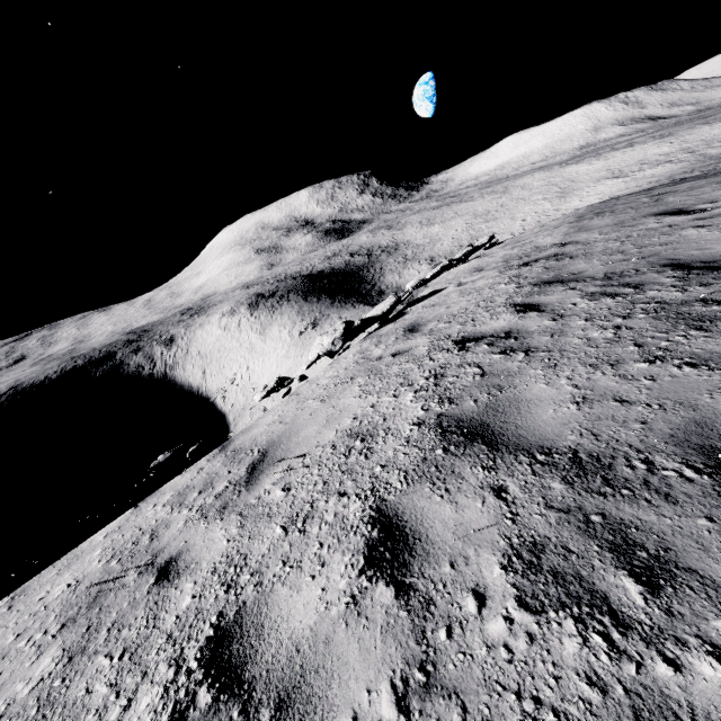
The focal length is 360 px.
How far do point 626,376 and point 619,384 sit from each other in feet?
0.44

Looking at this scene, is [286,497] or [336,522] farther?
[286,497]

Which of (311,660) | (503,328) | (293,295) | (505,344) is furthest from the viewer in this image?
(293,295)

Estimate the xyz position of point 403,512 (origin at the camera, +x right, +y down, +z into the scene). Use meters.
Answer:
(0.28, 0.99, 2.37)

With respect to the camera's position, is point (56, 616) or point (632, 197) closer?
point (56, 616)

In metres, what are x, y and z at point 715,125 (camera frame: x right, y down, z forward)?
(63.65, -42.07, 64.56)

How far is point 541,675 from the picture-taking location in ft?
4.52

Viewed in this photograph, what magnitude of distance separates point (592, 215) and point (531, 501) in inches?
441

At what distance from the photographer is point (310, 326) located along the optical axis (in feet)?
208

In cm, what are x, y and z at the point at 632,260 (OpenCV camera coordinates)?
(403, -148, 534)

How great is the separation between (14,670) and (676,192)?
14487mm

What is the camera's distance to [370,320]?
949 centimetres

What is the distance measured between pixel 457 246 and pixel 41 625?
82.5 m

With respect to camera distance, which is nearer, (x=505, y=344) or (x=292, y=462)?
(x=292, y=462)

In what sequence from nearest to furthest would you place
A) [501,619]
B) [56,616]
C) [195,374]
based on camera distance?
1. [501,619]
2. [56,616]
3. [195,374]

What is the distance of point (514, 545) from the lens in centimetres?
189

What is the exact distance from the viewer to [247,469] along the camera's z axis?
423 cm

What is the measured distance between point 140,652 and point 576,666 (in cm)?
245

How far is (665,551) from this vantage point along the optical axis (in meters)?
1.63

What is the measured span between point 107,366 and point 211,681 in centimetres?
8618

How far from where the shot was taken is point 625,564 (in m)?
1.63

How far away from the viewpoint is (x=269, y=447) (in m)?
4.55

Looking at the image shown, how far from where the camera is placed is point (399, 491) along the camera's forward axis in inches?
101
